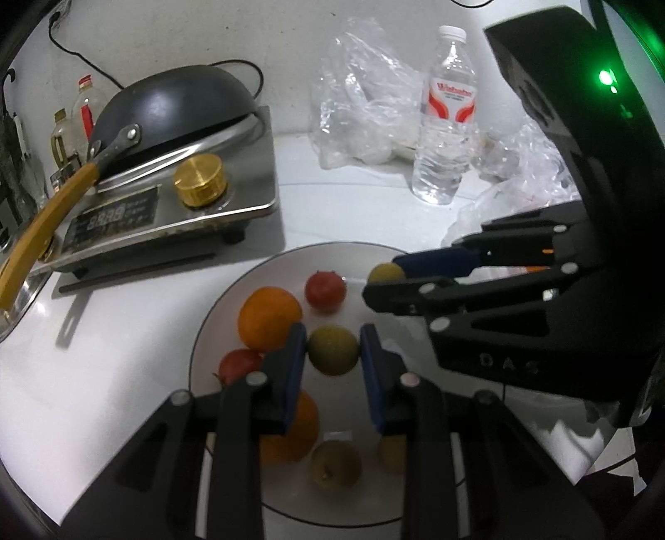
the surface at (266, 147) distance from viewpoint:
22.1cm.
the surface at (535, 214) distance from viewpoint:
11.2cm.
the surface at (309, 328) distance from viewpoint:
16.4cm.
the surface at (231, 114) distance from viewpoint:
27.7cm.
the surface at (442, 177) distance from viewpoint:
27.1cm.
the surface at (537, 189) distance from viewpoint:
22.5cm.
